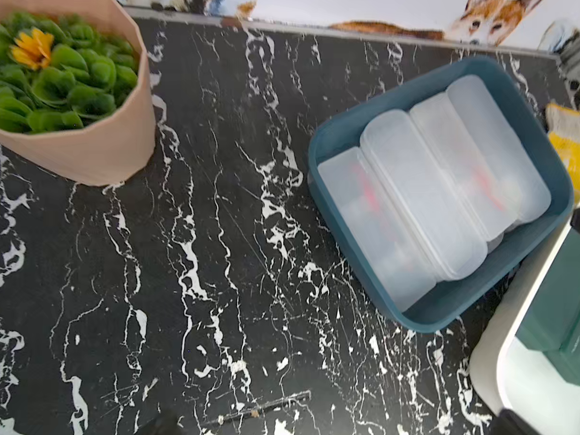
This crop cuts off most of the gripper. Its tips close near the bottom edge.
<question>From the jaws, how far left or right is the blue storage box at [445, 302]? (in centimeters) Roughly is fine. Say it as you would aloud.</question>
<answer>Thirteen centimetres to the right.</answer>
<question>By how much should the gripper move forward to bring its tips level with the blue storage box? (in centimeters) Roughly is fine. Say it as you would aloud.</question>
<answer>Twenty-five centimetres.</answer>
